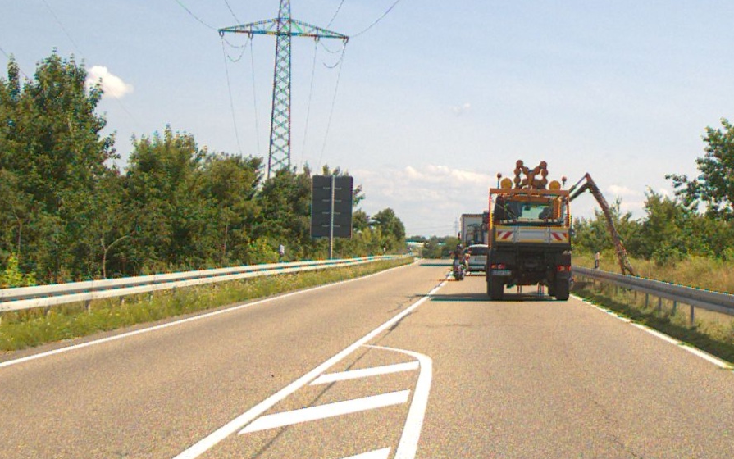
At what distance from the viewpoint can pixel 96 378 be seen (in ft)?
48.4

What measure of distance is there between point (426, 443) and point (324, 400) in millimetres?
2807

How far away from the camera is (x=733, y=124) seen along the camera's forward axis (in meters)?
55.9

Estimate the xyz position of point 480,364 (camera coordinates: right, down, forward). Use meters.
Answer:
(1.45, 1.63, 16.73)

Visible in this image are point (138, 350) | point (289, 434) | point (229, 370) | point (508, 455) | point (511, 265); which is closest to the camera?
point (508, 455)

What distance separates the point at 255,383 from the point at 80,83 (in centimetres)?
3170

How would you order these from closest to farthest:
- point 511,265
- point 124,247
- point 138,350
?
1. point 138,350
2. point 511,265
3. point 124,247

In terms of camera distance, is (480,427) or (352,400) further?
(352,400)

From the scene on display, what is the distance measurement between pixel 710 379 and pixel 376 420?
513 cm

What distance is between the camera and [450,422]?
11217mm

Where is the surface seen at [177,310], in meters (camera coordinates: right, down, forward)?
(-3.75, 1.53, 26.49)

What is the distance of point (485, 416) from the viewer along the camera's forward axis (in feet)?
38.3

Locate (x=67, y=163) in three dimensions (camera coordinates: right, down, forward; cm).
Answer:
(-974, -205, 4367)

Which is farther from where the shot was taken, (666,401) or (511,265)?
(511,265)

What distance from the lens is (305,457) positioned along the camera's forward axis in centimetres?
941

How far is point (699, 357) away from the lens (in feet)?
58.0

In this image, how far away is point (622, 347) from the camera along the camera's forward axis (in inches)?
761

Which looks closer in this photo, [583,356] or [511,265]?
[583,356]

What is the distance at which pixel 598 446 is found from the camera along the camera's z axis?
9.96 m

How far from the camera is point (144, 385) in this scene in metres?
14.0

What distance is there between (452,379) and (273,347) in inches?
190

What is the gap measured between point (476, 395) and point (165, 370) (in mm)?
4294

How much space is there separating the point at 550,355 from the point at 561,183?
20.9 meters
